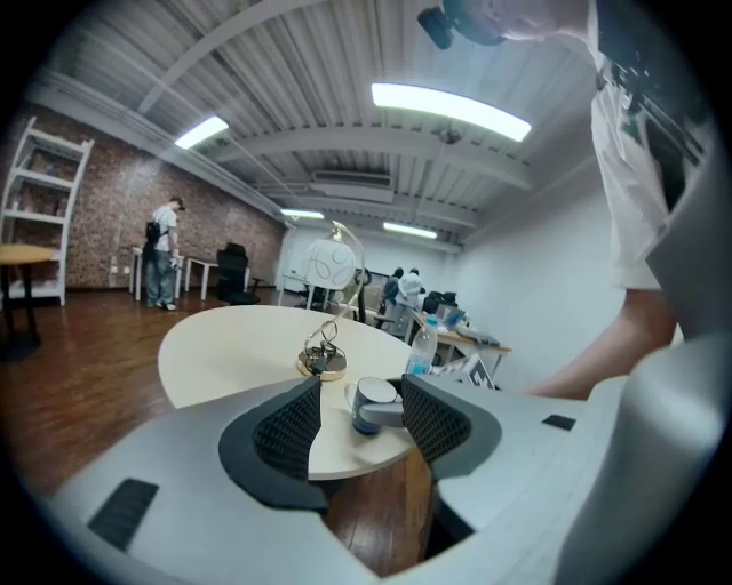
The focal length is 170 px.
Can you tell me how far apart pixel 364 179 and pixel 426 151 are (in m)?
1.323

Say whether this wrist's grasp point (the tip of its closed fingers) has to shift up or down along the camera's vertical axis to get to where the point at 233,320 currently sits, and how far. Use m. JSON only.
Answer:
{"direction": "down", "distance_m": 0.084}

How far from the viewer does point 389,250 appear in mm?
5455

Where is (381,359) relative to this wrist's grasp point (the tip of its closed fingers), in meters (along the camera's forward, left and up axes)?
(0.575, -0.066, -0.242)

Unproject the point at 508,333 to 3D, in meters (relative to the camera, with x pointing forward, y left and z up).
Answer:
(2.084, -2.156, -0.663)

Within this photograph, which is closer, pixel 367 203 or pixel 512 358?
pixel 512 358

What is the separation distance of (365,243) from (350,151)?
3255 millimetres

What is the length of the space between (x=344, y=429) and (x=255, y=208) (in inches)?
234.39

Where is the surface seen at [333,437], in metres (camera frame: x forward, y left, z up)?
(0.280, 0.061, -0.299)

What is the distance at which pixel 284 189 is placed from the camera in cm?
382.8

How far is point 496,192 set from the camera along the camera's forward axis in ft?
7.850

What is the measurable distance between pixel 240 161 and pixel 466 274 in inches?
229.49

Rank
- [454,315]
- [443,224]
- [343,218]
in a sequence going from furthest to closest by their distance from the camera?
[343,218] → [443,224] → [454,315]

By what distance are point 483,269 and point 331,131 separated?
11.855 ft

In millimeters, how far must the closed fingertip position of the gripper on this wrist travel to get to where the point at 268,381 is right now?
423

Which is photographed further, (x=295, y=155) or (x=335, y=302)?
(x=335, y=302)

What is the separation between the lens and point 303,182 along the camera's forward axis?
3.592 m

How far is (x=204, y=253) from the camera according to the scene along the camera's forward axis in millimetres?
3197

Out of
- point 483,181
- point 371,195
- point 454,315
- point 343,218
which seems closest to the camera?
point 454,315

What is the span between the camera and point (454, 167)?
87.45 inches

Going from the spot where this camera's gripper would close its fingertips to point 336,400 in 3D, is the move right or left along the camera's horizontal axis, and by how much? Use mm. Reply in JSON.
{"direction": "left", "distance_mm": 76}

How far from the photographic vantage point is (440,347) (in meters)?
2.910

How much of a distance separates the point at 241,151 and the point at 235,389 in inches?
147.42

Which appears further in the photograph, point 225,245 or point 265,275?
point 265,275

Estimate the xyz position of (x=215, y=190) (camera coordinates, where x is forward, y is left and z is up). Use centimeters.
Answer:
(297.4, 348.8, 233.1)

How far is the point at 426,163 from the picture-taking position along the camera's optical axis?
2.351 m

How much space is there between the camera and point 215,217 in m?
3.241
